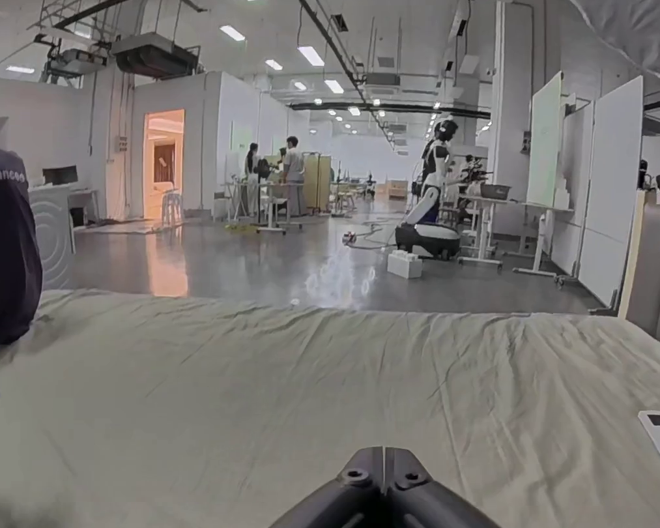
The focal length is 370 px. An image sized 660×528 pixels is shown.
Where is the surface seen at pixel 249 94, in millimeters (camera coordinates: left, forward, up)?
(1790, 7323, 3574)

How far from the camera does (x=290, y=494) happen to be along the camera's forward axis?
36.1 cm

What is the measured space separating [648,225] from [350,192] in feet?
20.524

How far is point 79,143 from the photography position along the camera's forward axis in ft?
21.081

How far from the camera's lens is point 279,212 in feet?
22.312

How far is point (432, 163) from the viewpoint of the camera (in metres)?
3.867

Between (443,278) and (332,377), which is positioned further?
(443,278)

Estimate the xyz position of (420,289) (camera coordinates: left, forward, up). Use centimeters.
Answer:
(-71.6, 286.8, -20.2)

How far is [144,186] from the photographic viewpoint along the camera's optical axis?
23.498 ft

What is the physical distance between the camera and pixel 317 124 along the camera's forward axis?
23.182ft

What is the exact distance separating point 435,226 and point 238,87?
5500 millimetres

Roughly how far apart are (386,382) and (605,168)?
2995 mm

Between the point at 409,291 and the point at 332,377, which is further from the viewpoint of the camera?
the point at 409,291

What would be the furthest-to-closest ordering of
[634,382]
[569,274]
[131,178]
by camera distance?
[131,178], [569,274], [634,382]

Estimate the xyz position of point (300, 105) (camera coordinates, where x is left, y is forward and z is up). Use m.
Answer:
(0.653, 7.030, 3.151)

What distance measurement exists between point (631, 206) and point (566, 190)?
1267 mm

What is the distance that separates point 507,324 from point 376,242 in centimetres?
405.6

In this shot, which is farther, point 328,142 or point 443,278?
point 328,142

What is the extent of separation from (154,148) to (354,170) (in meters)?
4.296

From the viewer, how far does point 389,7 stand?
6.174m

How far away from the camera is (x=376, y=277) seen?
3.249 m

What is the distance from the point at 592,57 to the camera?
5031 millimetres

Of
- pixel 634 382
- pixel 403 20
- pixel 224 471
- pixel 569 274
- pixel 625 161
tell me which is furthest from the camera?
pixel 403 20
